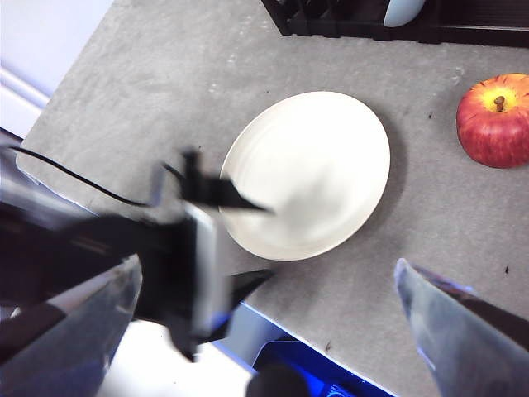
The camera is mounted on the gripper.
1. Find which of the yellow plate at <315, 166> and the plate rack at <355, 21> is closer to the robot's fingertips.
The yellow plate.
2. gripper pushed 120 mm where it points... still short of the apple at <496, 121>? Return a boolean.
True
3. How far does the apple at <496, 121> sit to either side of the jaws? Give it in millimeters.
Right: 173 mm.
4. From the gripper's perspective, how far above or below its aim is the apple at <496, 121>? Give it in millimeters.
Up: 23 mm.
